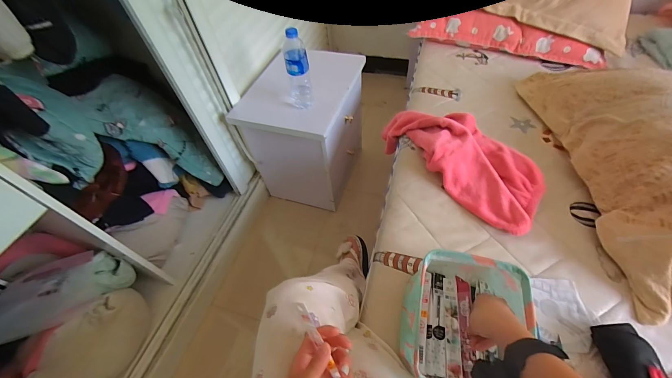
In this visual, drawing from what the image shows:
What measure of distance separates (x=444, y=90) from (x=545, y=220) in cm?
50.0

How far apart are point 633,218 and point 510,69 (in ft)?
2.074

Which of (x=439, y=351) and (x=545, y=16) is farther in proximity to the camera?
(x=545, y=16)

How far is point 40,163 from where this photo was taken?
0.744 metres

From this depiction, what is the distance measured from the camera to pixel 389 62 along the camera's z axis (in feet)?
5.568

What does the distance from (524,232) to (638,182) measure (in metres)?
0.229

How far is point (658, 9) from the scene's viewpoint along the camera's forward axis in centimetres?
104.8

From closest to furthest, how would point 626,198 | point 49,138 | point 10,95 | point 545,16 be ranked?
point 626,198 → point 10,95 → point 49,138 → point 545,16

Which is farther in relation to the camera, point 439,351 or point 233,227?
point 233,227

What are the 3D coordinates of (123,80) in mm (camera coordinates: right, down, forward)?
(-691, -353, 938)

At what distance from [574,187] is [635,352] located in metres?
0.363

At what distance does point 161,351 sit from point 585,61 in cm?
158.9

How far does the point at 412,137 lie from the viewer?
80.9cm

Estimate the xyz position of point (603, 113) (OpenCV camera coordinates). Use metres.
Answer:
(0.644, -0.182, 0.694)

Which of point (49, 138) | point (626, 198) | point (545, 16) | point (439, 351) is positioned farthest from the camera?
point (545, 16)

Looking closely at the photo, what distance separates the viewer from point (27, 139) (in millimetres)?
740

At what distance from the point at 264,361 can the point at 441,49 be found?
1111mm

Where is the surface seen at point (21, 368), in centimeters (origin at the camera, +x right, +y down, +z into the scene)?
(-75.3, 42.9, 69.2)

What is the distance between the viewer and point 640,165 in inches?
22.64

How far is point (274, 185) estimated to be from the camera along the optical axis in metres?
1.200

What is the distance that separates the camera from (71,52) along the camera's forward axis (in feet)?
2.157

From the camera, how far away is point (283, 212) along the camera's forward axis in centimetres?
130.7

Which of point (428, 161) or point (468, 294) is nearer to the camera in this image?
point (468, 294)
